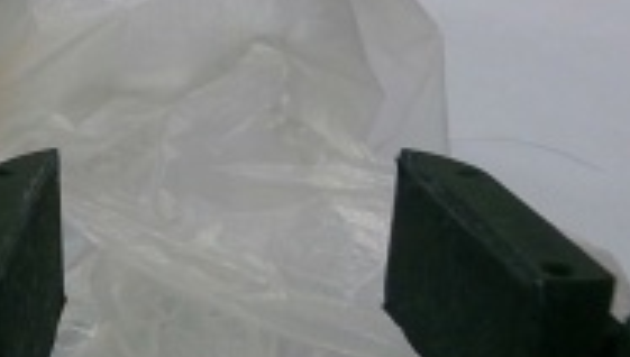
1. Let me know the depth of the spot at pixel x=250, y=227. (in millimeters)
197
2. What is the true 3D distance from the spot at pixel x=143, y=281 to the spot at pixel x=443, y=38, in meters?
0.169
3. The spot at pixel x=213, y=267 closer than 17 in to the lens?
Yes
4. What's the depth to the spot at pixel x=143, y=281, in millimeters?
181
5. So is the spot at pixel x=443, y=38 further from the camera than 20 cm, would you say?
Yes
